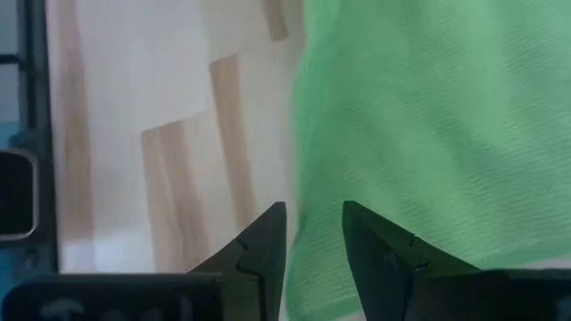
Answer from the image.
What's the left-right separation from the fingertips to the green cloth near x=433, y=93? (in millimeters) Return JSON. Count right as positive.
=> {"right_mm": 51}
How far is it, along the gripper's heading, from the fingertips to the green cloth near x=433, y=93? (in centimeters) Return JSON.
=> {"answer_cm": 2.7}
